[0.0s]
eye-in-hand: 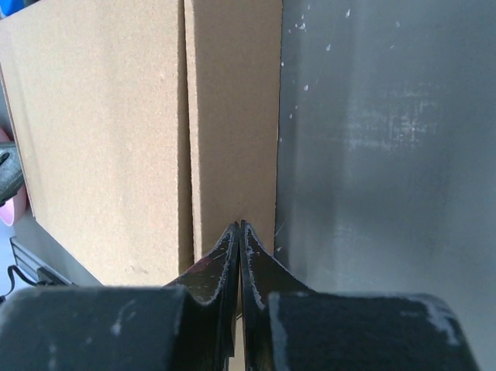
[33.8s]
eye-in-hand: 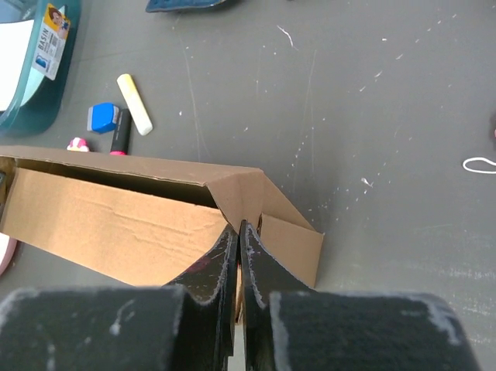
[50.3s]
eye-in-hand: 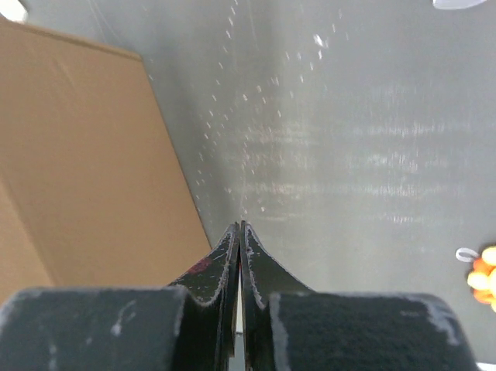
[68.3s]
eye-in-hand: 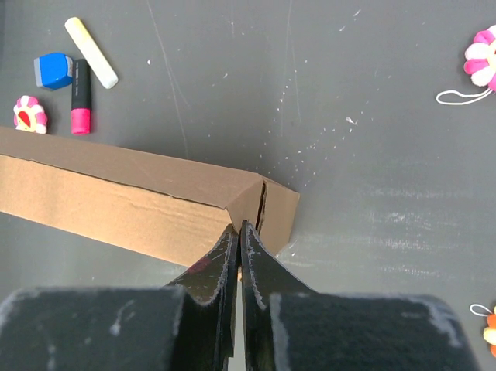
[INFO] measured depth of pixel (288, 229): 33.3 centimetres
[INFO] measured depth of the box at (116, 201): 19.5 centimetres
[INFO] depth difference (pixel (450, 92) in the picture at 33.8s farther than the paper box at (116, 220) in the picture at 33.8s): 9.3 centimetres
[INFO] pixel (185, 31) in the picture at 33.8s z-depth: 46.9 centimetres
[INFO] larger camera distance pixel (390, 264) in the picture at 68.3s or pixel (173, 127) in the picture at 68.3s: Pixel (173, 127) in the picture at 68.3s
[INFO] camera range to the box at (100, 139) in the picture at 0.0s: 17.2 centimetres
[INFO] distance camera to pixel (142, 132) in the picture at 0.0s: 14.1 centimetres
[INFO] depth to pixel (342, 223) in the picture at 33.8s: 32.0 centimetres
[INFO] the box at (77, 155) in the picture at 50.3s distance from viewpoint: 19.6 centimetres
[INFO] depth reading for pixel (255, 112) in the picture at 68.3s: 36.5 centimetres
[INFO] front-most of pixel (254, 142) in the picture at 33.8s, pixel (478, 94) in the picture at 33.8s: Pixel (478, 94) in the picture at 33.8s
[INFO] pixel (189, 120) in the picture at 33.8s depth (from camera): 43.2 centimetres
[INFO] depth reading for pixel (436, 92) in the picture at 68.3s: 31.4 centimetres
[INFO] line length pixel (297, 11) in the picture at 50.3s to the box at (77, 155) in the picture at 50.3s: 21.2 centimetres
